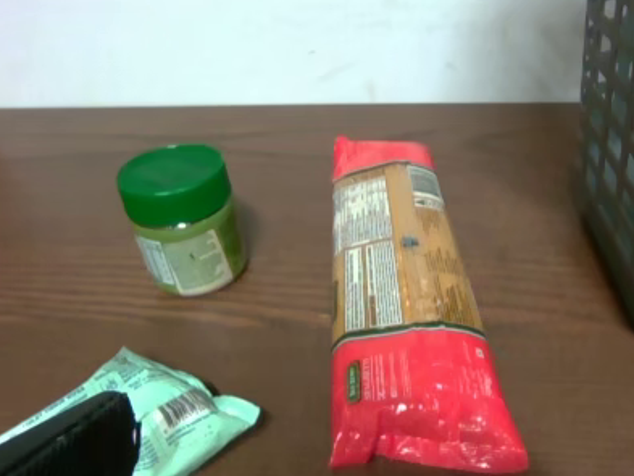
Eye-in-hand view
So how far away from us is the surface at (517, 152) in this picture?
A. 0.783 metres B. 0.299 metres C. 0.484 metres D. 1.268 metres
C

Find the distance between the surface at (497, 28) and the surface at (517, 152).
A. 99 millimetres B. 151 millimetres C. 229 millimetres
B

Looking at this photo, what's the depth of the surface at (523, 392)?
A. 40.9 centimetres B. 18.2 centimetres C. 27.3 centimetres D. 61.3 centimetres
C

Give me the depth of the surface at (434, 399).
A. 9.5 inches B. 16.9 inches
A

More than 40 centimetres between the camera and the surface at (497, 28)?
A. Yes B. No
A

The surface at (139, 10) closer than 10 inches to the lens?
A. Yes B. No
B

